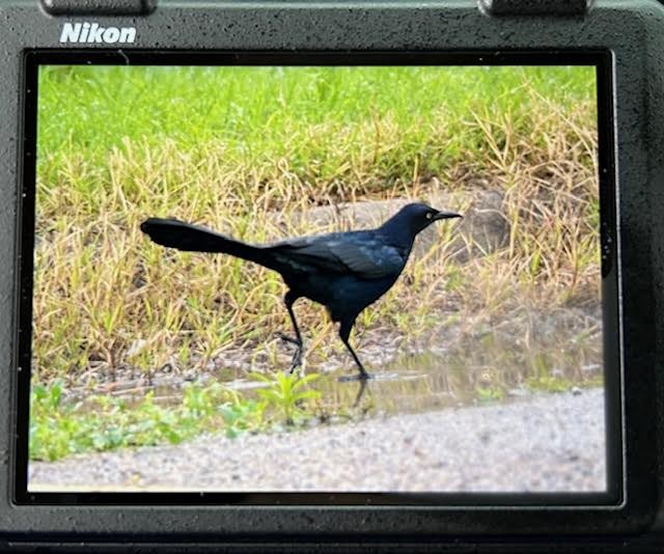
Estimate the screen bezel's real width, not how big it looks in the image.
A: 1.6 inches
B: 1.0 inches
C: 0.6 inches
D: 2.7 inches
D
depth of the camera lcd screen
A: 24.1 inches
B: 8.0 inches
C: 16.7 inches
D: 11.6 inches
B
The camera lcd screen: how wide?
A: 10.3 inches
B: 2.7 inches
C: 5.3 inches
B
